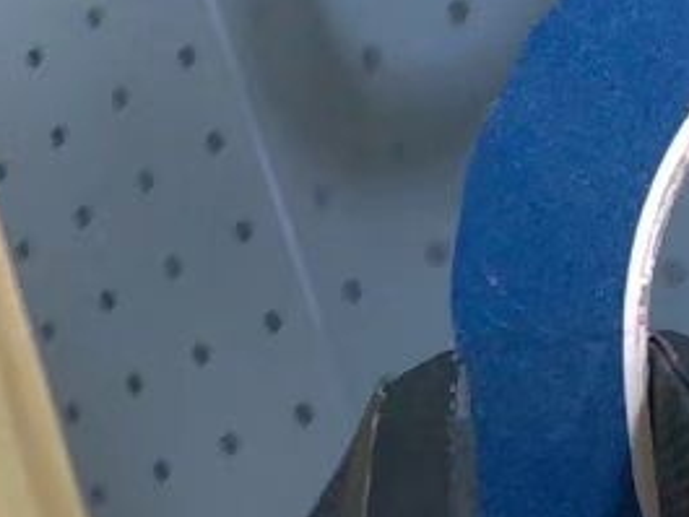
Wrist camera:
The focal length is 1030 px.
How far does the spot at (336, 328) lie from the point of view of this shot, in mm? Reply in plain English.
The range from the camera to the spot at (336, 328) is 246 millimeters.
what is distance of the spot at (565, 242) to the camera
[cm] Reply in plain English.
The range from the camera to the spot at (565, 242) is 10.1 centimeters.
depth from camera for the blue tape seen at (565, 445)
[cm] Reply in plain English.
In this image, the depth of the blue tape seen at (565, 445) is roughly 9.7 centimeters.
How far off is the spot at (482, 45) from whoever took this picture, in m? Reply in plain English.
The camera is separated from the spot at (482, 45) by 0.226 meters.
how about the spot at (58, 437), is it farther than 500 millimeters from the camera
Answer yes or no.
No
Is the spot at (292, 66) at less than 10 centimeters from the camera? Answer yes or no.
No
